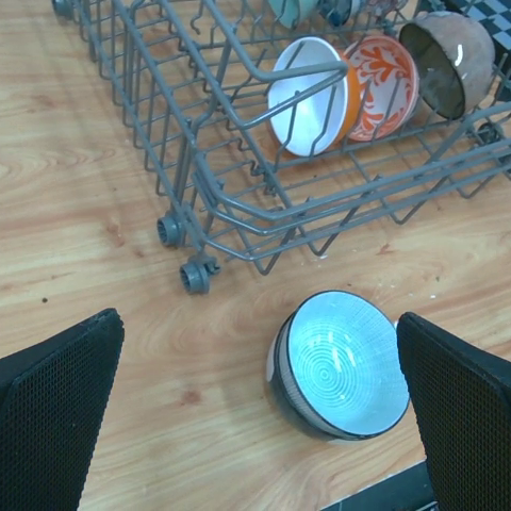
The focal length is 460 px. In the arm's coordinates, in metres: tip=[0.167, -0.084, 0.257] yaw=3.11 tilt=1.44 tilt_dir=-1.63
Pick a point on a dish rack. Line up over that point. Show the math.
Dish rack: at (216, 149)
Where the gripper would land: (184, 450)
Error right in the image ~ 0.002 m
Error up in the image ~ 0.314 m
Image right, in the arm's axes = (cos(yaw), sin(yaw)) = (cos(3.11), sin(3.11)) = (-1.000, 0.032)
Image up, in the arm's axes = (-sin(yaw), cos(yaw)) = (-0.032, -1.000)
Move = error right * image right + error up * image up = 0.002 * (-1.000, 0.032) + 0.314 * (-0.032, -1.000) = (-0.012, -0.314) m
Target = tip + move = (0.167, -0.084) + (-0.012, -0.314) = (0.155, -0.398) m
Distance to move = sqrt((-0.012)**2 + (-0.314)**2) = 0.314 m
Lined up before the move (within 0.02 m)? 0.314 >= 0.02, so no
